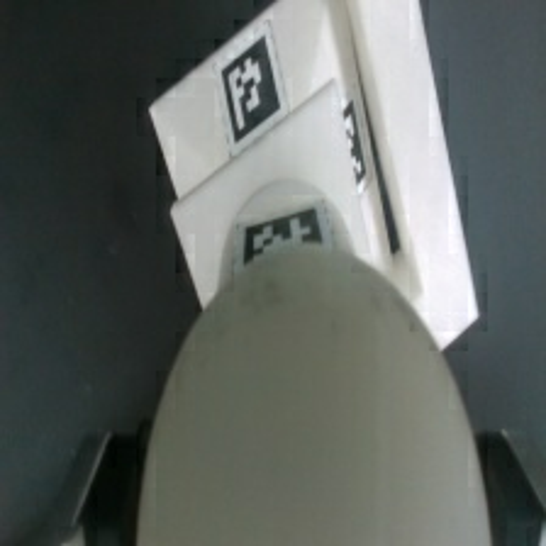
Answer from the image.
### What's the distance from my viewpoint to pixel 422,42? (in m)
About 0.151 m

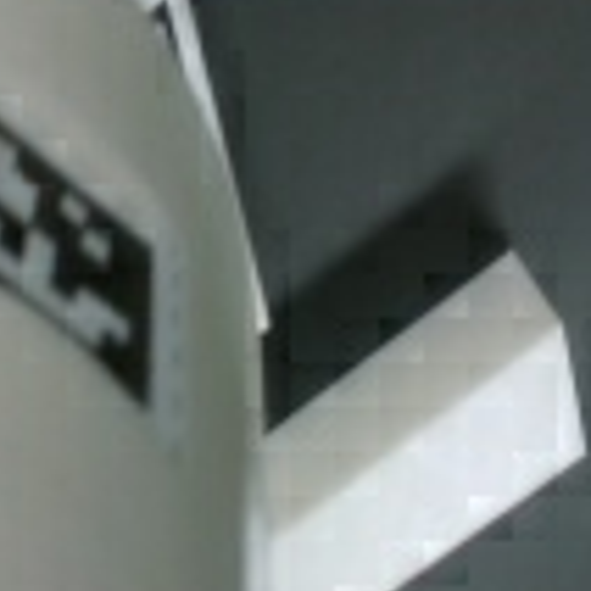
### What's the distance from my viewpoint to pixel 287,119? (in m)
About 0.223 m

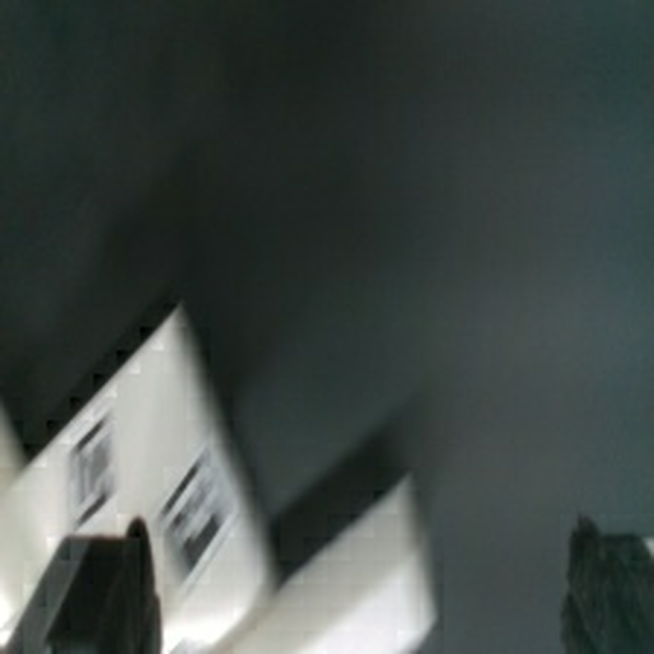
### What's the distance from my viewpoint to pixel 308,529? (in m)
About 0.214 m

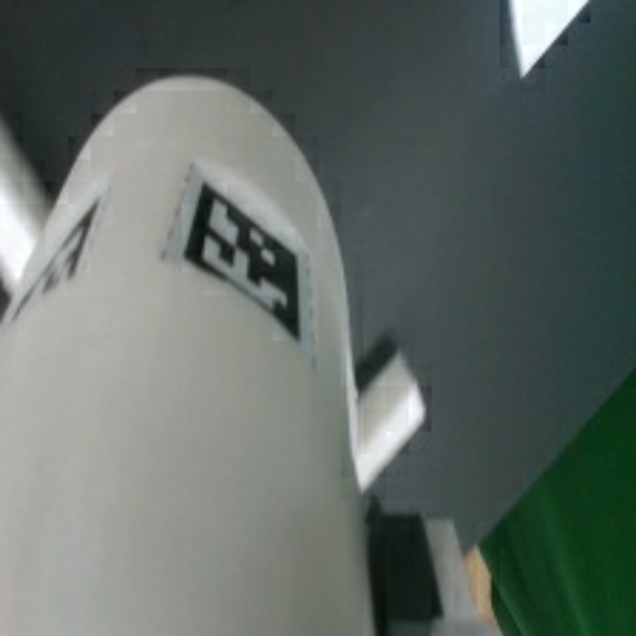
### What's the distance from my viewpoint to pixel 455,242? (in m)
About 0.362 m

